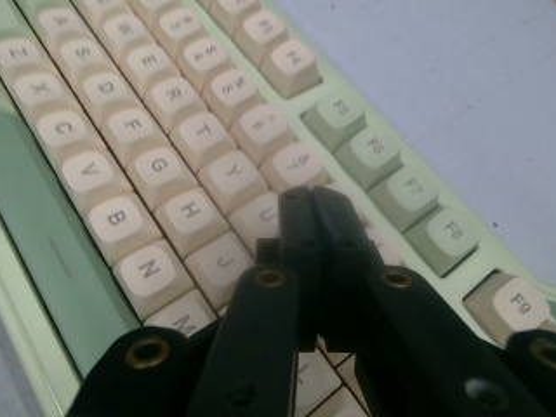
Measure the point at 47,308 to the point at 25,138, straight line. (Unit: mm)
55
The point at 407,21 nearer to the lens than the point at 25,138?
no
How far does the camera sit from the point at 47,308 in mm?
107
